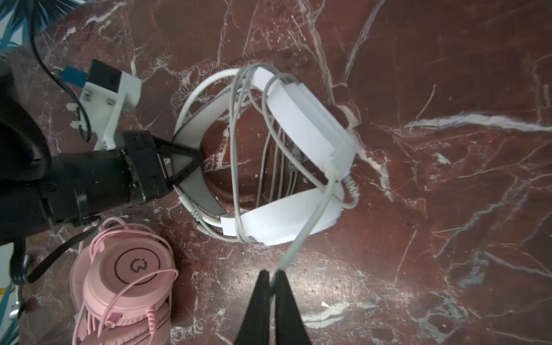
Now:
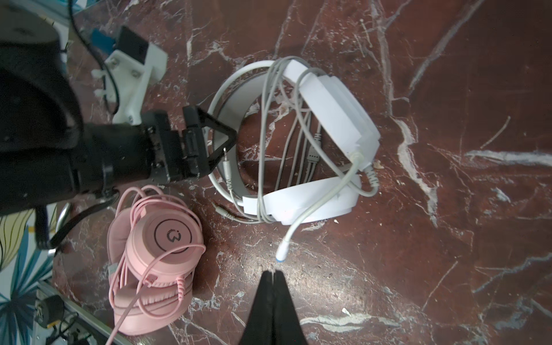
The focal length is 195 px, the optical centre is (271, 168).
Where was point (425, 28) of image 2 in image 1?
[349, 15]
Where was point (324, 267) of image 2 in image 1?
[297, 264]
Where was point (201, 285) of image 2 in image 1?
[181, 312]
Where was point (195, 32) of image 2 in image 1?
[137, 52]
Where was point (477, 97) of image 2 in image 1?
[405, 71]
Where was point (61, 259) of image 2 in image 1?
[27, 319]
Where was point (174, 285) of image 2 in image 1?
[145, 318]
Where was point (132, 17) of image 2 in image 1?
[71, 46]
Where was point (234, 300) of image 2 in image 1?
[216, 320]
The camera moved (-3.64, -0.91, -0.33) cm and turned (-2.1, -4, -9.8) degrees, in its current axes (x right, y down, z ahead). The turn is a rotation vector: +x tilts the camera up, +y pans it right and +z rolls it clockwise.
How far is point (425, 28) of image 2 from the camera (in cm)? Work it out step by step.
In image 1: (349, 15)
Lens distortion: small, but non-square pixels can throw off triangulation
Depth ≈ 21.0 cm
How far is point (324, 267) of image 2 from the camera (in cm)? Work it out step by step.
In image 1: (297, 264)
Lens distortion: small, but non-square pixels can throw off triangulation
Depth ≈ 24.7 cm
